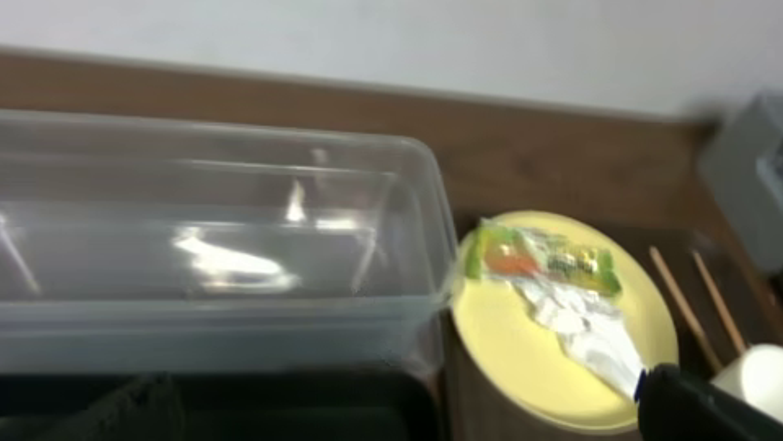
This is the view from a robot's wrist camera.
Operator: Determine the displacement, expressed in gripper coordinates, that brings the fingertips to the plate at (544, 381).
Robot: Shift 102 mm right, 213 mm down and 223 mm forward.
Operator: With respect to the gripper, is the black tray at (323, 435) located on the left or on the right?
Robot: The black tray at (323, 435)? left.
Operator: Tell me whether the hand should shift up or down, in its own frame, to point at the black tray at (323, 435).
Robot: It's down.
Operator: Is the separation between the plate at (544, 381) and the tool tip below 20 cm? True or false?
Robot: false
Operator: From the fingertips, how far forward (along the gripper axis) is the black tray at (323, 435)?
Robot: That'd be 165 mm.
